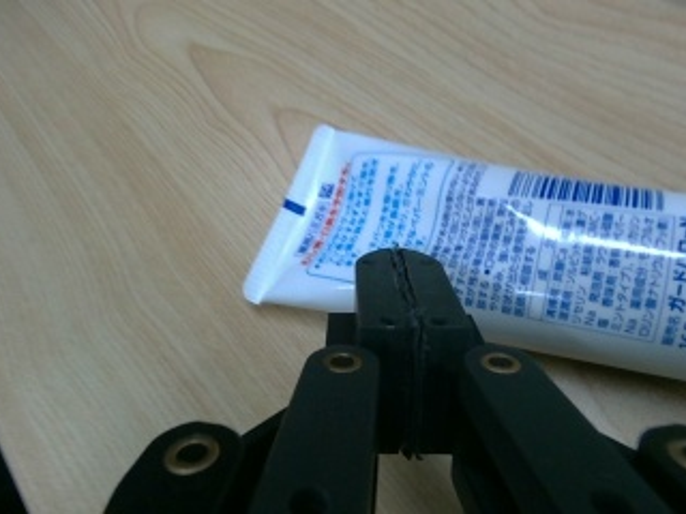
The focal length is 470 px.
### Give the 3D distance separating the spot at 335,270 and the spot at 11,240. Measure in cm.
about 12.7 centimetres

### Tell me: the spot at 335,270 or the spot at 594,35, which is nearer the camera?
the spot at 335,270

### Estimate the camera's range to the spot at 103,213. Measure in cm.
about 16.5 centimetres

